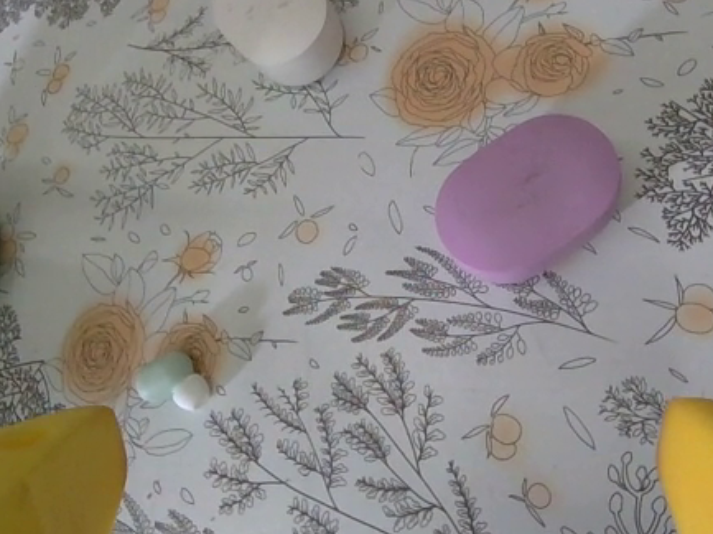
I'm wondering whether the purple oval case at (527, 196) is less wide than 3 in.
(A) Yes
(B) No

A

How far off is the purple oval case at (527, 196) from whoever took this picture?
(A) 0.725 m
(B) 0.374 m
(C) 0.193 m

C

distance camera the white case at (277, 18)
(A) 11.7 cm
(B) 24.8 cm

B

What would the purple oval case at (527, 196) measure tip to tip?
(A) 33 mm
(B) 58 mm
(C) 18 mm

B

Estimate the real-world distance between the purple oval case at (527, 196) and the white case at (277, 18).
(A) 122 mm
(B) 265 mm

A

